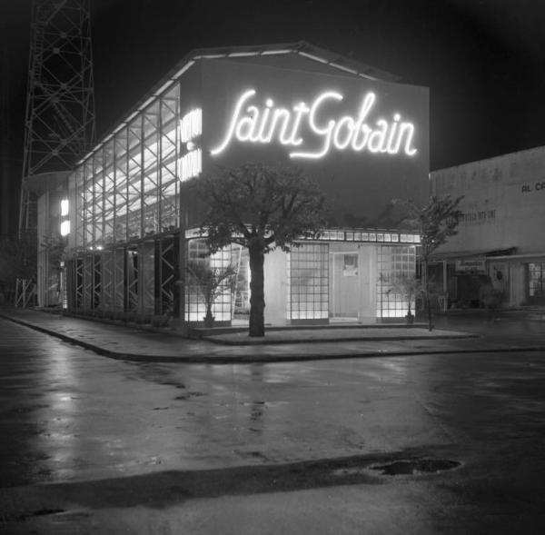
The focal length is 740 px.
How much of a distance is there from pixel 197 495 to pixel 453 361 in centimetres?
1368

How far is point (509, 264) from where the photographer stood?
48312 mm

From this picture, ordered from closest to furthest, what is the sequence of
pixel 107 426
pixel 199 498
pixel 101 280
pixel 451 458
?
pixel 199 498, pixel 451 458, pixel 107 426, pixel 101 280

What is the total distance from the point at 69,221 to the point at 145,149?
24.2 meters

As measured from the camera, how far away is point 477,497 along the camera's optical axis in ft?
22.4

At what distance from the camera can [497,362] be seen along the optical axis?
19125 millimetres

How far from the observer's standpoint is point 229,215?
80.4 feet

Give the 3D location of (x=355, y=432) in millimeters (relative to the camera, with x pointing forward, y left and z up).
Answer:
(9750, -1098, -2183)

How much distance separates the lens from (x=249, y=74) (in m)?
30.0

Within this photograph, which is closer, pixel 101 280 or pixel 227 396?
pixel 227 396

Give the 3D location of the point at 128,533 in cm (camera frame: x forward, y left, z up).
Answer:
(577, 113, -208)

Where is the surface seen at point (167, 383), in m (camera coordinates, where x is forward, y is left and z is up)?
(14.95, 2.12, -2.35)

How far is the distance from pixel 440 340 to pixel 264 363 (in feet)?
30.6

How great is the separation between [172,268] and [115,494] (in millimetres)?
27132

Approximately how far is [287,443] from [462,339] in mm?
18547

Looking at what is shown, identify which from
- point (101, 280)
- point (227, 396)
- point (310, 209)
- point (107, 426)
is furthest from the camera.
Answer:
point (101, 280)

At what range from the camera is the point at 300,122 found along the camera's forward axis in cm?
3097

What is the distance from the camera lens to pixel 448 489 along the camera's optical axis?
7078 millimetres

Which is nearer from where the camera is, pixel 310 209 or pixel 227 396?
pixel 227 396

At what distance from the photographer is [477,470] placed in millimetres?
7820

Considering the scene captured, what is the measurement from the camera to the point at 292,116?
101 ft

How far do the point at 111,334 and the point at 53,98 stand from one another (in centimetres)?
3825

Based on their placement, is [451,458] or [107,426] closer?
[451,458]
